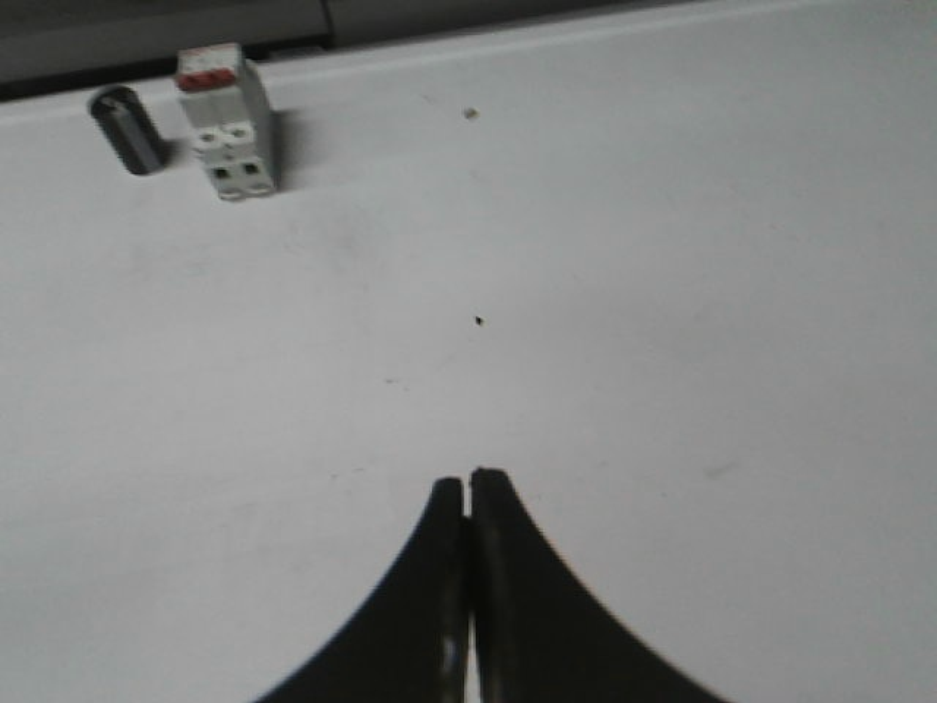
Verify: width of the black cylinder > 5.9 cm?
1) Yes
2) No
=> 2
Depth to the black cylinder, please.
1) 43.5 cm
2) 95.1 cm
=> 1
